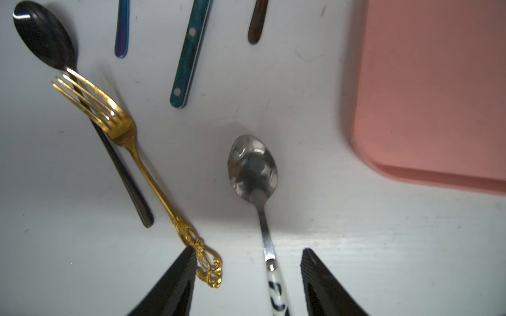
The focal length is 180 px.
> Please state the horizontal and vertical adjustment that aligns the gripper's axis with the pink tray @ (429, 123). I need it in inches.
It's 4.9in right and 2.0in up in the gripper's frame.
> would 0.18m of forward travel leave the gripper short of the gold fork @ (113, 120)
no
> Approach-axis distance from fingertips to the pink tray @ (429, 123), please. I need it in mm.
Close to 57mm.
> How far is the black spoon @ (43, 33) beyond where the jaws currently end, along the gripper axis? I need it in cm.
11.9cm ahead.
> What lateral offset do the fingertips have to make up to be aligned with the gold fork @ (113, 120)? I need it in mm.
121mm left or so.
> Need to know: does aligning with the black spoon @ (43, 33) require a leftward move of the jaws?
yes
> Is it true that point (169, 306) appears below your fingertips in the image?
Yes.
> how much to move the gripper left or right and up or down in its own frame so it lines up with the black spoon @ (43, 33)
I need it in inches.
Move 7.1in left and 4.2in up.
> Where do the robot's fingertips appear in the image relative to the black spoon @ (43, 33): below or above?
In the image, the robot's fingertips are below the black spoon @ (43, 33).
